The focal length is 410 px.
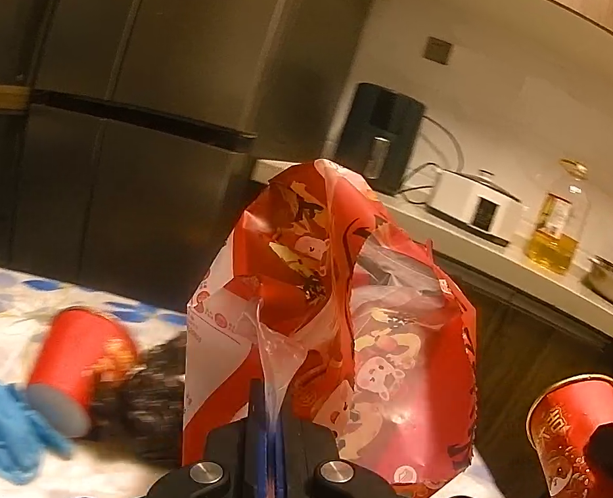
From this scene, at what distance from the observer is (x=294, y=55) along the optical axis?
0.84 meters

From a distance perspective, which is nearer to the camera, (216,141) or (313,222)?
(313,222)

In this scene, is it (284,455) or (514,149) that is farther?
(514,149)

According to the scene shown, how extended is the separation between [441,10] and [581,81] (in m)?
0.55

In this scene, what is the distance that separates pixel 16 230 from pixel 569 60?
6.274 ft

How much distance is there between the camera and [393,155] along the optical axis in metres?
1.12

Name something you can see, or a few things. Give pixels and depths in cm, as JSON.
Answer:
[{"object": "red bag", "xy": [331, 338], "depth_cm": 12.6}, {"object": "steel fridge", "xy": [167, 82], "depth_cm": 78.2}]

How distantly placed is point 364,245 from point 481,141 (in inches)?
51.26

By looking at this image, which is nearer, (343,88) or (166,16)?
(166,16)

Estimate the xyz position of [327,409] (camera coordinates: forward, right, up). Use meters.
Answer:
(0.119, 0.007, -0.049)

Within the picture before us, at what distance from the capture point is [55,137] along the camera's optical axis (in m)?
0.90

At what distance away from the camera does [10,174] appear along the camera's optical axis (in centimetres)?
100.0

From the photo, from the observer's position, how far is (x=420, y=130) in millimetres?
1300

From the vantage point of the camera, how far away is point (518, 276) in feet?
2.56

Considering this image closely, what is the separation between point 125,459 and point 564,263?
1.22 meters

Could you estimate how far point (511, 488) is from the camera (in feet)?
2.81

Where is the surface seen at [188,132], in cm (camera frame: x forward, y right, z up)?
(79.3, -23.9, 24.6)

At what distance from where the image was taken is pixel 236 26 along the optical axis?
2.377 ft
